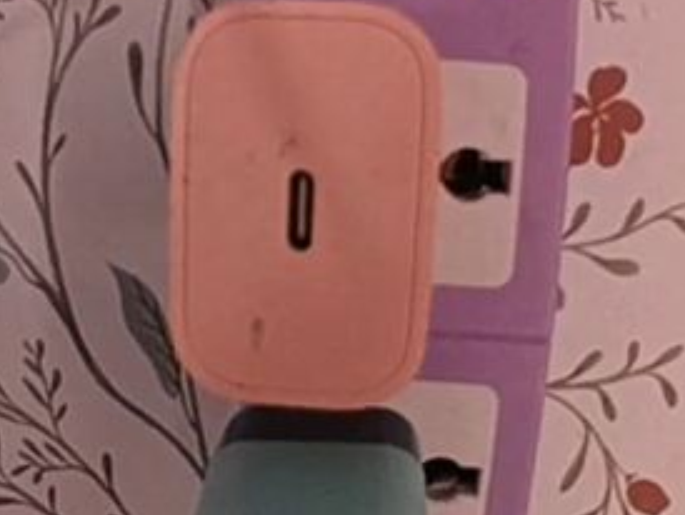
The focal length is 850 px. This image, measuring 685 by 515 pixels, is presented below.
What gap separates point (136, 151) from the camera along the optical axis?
0.523 feet

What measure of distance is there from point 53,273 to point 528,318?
9.5 centimetres

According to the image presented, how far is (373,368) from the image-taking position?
0.307 ft

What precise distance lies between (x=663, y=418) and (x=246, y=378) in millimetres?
104

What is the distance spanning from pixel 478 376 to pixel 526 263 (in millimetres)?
18

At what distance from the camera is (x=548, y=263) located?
0.123m

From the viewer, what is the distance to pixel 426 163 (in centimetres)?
8.8

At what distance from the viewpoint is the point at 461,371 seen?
4.99 inches

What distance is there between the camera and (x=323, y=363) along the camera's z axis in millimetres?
94

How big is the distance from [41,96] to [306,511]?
0.106 metres

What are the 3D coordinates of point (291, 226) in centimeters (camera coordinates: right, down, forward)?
(-0.5, -0.3, 9.0)

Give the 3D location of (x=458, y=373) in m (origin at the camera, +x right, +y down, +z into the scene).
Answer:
(0.018, 0.017, 0.127)

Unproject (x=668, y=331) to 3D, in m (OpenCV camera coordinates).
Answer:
(0.064, 0.015, 0.159)

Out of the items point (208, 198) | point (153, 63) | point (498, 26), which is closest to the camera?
point (208, 198)

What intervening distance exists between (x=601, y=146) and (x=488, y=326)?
4.9 centimetres

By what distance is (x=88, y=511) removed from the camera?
174 mm

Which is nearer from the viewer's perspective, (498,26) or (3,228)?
(498,26)

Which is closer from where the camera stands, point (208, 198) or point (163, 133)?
point (208, 198)

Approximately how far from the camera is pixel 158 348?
16.6 centimetres

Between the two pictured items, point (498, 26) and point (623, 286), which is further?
point (623, 286)

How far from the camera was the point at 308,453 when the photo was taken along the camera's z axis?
0.101 m

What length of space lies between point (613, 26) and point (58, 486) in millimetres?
147

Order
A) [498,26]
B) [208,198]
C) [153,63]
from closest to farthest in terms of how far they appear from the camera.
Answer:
[208,198] → [498,26] → [153,63]
